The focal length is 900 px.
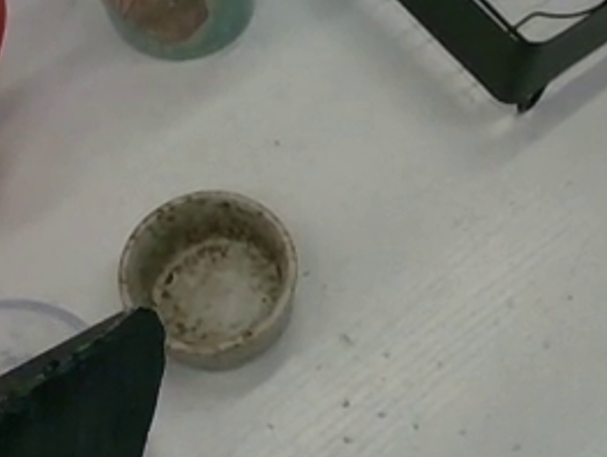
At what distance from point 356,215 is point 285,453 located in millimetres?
115

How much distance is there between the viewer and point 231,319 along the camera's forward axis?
0.408m

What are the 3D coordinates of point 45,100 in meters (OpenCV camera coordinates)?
(-0.123, -0.062, 0.463)

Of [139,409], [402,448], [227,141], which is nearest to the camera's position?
[139,409]

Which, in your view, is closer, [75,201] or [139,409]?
[139,409]

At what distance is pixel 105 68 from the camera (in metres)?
0.470

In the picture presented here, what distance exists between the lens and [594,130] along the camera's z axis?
44.5cm

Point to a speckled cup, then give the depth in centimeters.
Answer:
(208, 278), 41.4 centimeters

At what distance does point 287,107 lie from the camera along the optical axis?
0.458m

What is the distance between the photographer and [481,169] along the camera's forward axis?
1.440ft

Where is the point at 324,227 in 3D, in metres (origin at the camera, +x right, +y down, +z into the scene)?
(0.011, -0.001, 0.430)

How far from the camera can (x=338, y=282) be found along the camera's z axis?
417mm

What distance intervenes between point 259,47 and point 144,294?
0.489 ft

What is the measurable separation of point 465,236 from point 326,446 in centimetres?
11.7

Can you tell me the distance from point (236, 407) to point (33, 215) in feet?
0.433

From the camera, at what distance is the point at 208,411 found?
0.396 m

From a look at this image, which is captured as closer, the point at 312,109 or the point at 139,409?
the point at 139,409

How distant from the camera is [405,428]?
0.388 m
